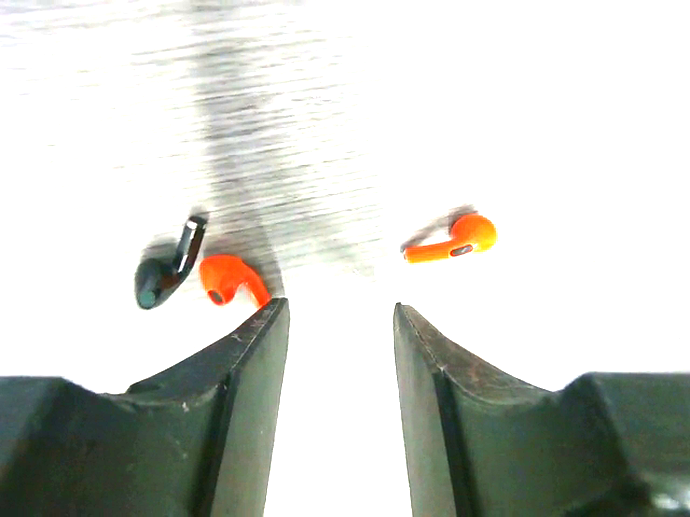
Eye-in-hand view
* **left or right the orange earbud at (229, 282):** left
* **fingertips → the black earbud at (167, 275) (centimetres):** 6
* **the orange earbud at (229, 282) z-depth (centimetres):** 13
